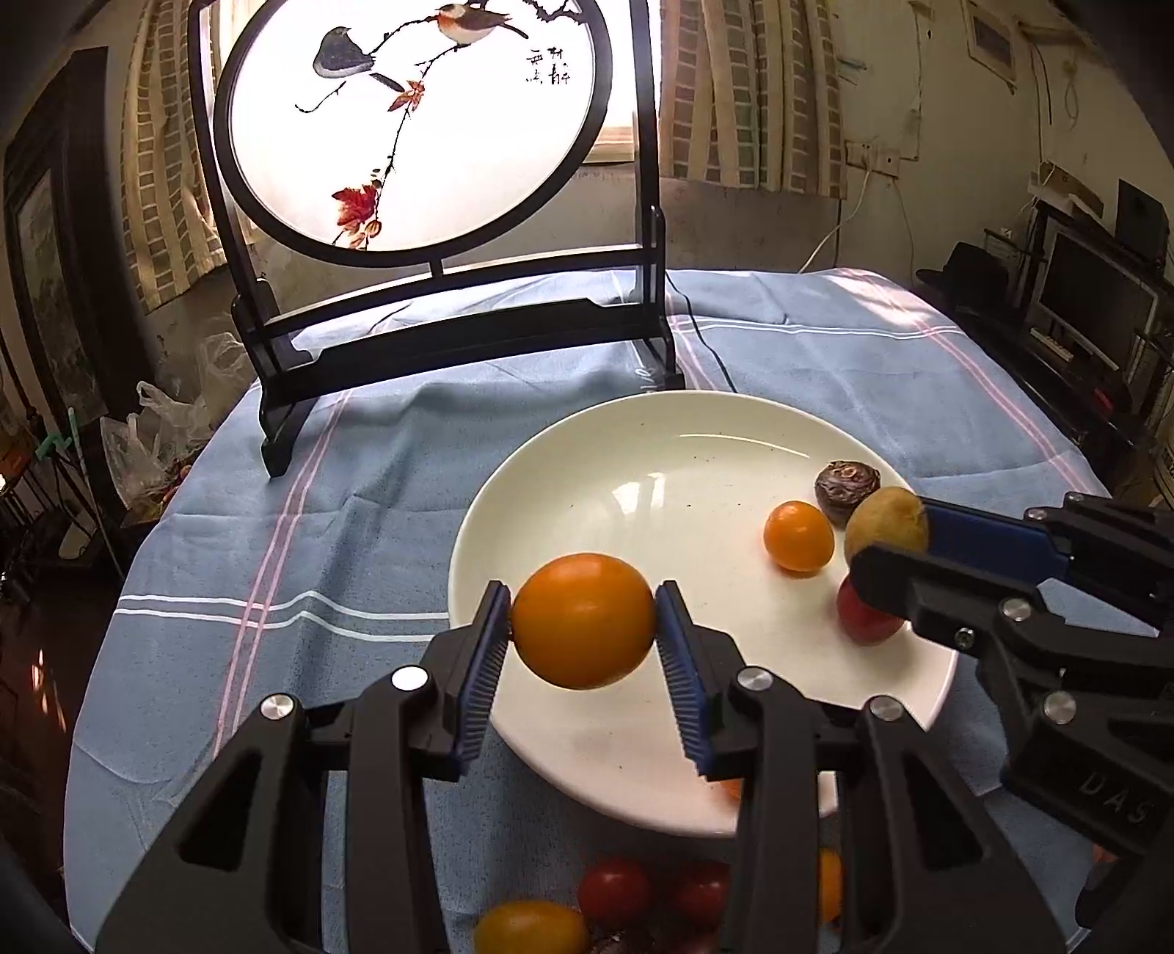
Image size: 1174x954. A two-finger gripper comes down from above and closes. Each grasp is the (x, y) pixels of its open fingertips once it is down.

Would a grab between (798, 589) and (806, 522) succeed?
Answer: Yes

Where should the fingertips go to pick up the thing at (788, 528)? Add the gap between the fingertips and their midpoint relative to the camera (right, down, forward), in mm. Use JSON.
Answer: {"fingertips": [[737, 526], [852, 560]], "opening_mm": 69, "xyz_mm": [116, 33, 221]}

